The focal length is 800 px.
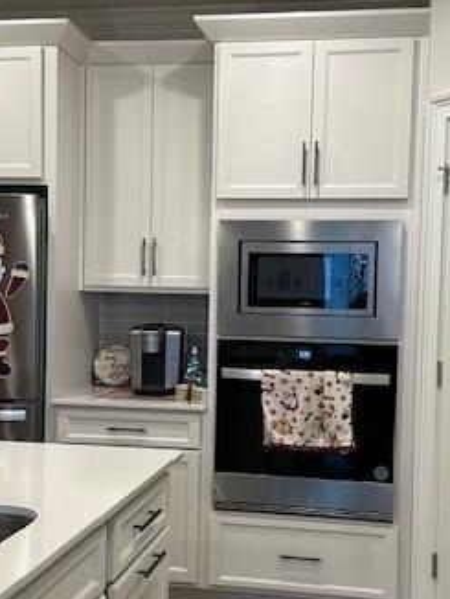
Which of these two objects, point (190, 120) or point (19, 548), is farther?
point (190, 120)

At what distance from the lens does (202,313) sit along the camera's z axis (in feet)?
13.1

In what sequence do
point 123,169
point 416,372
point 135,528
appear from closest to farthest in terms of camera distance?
point 135,528
point 416,372
point 123,169

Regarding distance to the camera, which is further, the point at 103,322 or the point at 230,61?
the point at 103,322

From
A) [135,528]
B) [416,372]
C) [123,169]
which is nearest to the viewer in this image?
[135,528]

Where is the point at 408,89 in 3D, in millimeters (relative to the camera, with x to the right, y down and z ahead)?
(733, -837, 3201)

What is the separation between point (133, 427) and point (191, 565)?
64 cm

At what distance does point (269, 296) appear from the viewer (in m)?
3.32

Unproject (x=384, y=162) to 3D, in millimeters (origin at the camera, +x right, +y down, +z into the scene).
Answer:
(645, -551, 3231)

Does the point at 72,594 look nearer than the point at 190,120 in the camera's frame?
Yes

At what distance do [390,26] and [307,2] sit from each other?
74 cm

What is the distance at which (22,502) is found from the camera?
168cm

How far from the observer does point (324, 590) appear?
10.7 ft

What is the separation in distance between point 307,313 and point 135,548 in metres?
1.55

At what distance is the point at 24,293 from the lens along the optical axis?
11.2ft

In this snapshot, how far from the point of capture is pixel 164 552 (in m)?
2.15

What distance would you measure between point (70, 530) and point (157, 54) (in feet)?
8.65

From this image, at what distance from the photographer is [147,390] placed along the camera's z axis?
360cm

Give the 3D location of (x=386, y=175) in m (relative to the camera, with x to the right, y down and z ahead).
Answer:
(0.65, -0.50, 3.23)

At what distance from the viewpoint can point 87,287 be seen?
375 centimetres

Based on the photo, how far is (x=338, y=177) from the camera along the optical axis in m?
3.28

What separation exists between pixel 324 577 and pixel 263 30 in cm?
227

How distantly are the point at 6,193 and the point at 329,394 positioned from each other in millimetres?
1615
